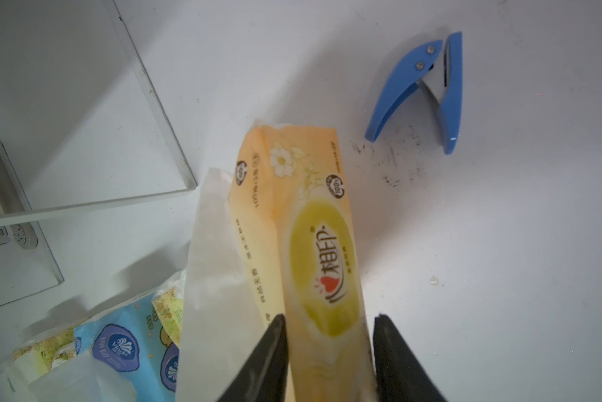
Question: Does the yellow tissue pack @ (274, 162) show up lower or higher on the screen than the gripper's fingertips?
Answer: higher

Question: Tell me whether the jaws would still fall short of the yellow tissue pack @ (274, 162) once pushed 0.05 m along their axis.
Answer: no

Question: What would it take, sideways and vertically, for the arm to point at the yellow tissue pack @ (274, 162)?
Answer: 0.021 m left / 0.060 m up

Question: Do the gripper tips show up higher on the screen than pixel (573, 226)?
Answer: no

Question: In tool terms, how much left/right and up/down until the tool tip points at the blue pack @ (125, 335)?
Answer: 0.170 m left / 0.093 m down

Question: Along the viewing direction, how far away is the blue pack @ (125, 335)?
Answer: 0.190 m

